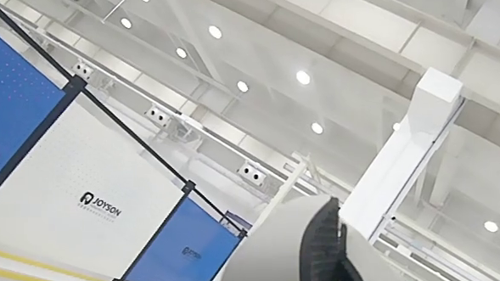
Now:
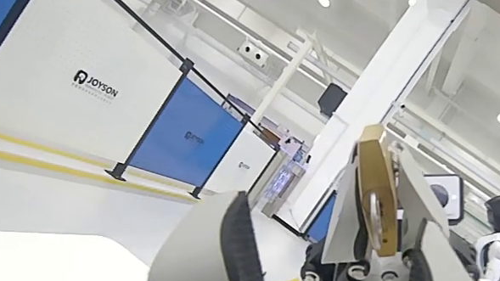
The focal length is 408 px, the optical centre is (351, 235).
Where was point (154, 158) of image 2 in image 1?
[151, 273]
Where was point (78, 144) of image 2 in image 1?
[77, 261]
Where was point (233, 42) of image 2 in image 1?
[233, 165]
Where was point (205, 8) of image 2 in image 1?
[208, 136]
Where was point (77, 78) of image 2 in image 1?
[83, 199]
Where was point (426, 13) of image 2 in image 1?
[410, 135]
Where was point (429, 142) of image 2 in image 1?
[421, 251]
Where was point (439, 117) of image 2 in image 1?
[429, 227]
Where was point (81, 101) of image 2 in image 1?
[84, 220]
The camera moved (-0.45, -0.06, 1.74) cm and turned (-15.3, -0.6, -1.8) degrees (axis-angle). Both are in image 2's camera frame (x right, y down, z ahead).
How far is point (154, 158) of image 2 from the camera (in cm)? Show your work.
In image 1: (151, 273)
Lens distortion: small
Without the rotation = (151, 273) rotated by (15.3, 0.6, 1.8) degrees = (154, 157)
Shift in y = 157 − 158 = -1 px, too small to triangulate
Depth ≈ 365.6 cm
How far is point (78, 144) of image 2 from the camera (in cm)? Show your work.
In image 1: (77, 261)
Lens distortion: too large to triangulate
Depth ≈ 284.6 cm
